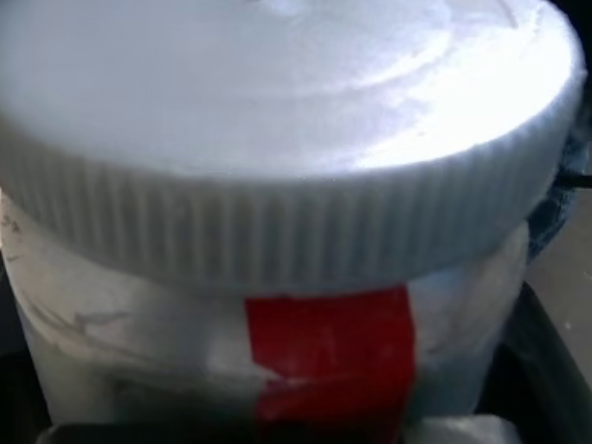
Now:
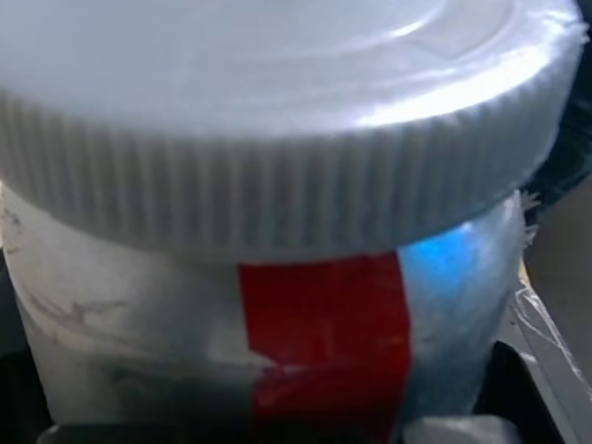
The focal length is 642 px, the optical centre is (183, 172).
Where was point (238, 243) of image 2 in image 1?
moved
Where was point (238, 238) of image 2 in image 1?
moved
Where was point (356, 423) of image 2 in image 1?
on the gripper
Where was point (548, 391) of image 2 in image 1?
on the gripper
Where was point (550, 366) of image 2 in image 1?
on the gripper
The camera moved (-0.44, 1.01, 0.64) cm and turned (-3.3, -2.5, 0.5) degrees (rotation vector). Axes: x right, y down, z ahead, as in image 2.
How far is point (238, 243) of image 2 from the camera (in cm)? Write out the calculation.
In image 1: it moved, so can't triangulate
Depth by eye ≈ 5.9 cm
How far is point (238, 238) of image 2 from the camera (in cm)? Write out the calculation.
In image 1: it moved, so can't triangulate
Depth by eye ≈ 5.9 cm
